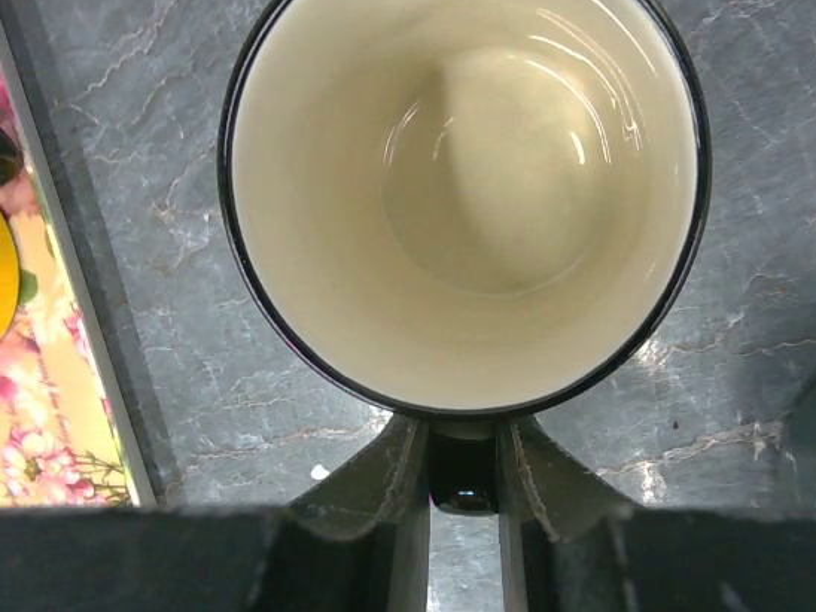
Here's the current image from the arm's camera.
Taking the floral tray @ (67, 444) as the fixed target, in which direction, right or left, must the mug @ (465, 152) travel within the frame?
left
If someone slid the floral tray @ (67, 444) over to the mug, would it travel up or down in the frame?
up
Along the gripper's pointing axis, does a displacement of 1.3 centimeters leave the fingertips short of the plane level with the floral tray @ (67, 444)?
Yes.
